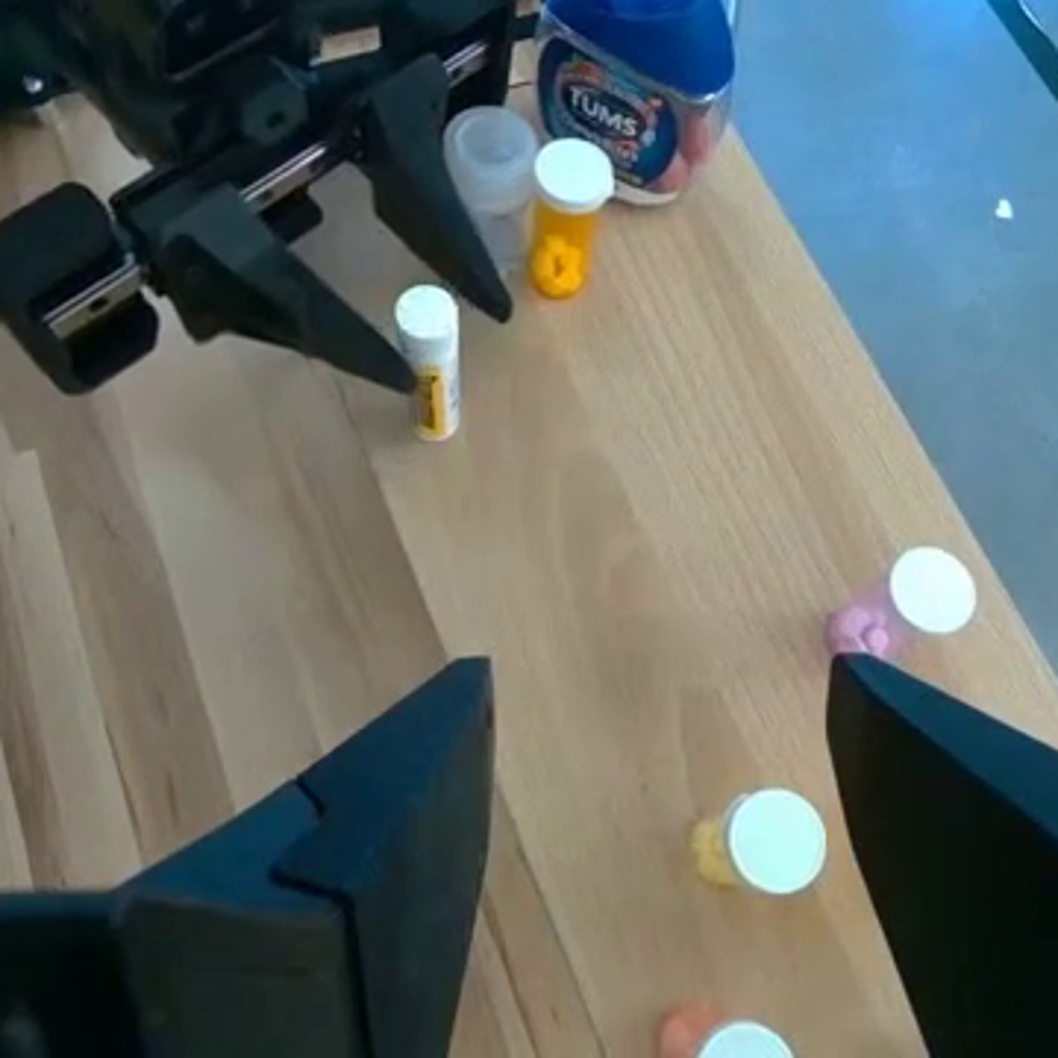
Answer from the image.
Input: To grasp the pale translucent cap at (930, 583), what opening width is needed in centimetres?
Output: Approximately 2.7 centimetres
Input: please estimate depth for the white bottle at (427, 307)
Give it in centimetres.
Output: Approximately 28.2 centimetres
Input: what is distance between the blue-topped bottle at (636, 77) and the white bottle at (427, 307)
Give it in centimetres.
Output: Approximately 12.1 centimetres
